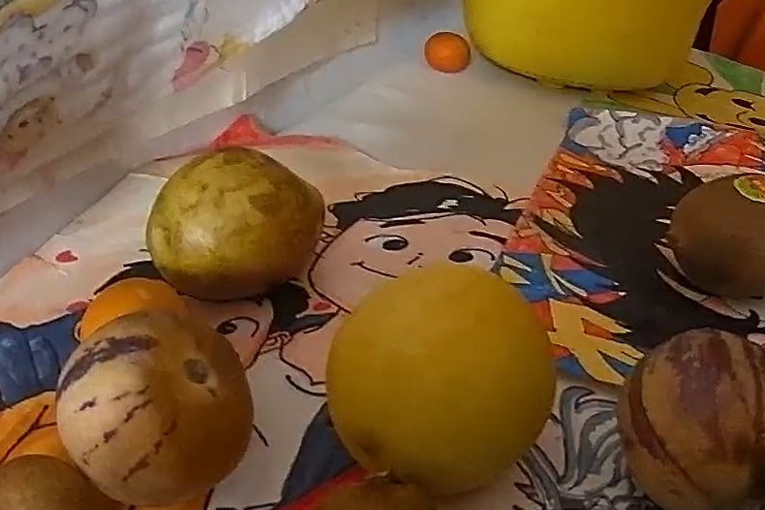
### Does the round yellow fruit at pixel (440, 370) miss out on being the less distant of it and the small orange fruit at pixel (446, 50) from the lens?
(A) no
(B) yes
(A)

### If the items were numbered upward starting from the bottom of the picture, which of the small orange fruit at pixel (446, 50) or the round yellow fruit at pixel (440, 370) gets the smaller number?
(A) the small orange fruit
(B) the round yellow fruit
(B)

